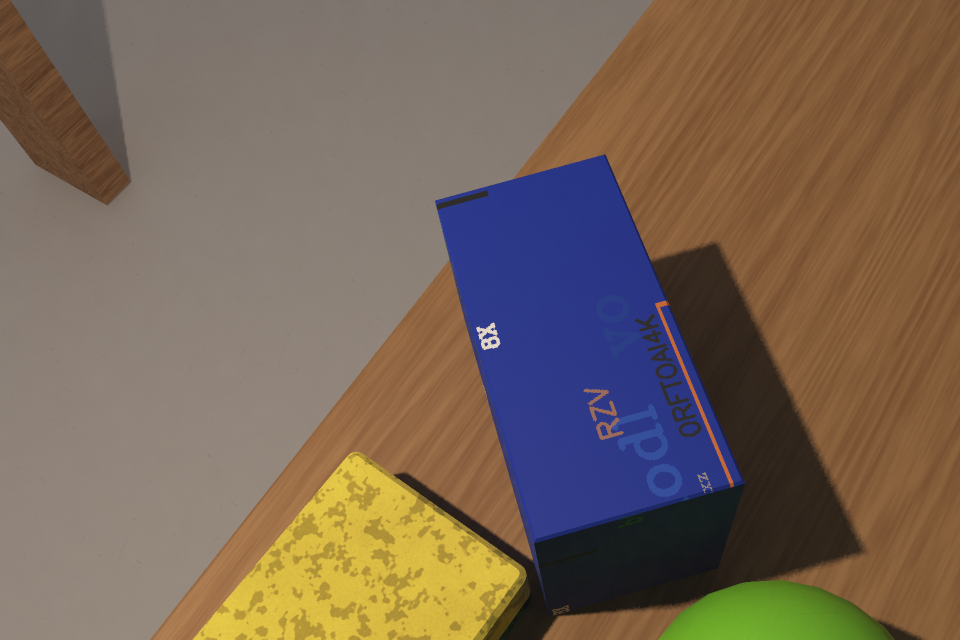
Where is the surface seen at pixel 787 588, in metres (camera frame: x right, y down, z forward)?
(0.083, 0.072, 0.262)

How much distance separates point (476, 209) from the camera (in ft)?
1.03

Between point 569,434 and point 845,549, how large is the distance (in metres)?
0.12

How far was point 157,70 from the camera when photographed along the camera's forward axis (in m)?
1.77

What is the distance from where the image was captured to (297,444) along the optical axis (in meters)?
1.35

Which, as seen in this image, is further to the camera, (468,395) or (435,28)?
(435,28)

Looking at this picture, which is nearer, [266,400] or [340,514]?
[340,514]

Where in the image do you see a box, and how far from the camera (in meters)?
[589,386], 0.277 meters

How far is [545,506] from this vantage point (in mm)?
261

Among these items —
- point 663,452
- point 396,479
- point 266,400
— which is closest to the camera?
point 663,452

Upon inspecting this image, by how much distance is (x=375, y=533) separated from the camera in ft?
1.03

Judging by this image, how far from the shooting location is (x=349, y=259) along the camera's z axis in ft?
4.93

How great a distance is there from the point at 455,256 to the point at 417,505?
0.08 m

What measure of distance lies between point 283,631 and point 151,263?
1337 mm

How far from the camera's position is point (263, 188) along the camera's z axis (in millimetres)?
1597

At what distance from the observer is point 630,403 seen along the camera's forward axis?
273 mm

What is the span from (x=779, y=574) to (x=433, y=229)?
4.024 ft

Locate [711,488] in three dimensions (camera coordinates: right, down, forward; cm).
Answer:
(6.1, 4.5, 25.8)
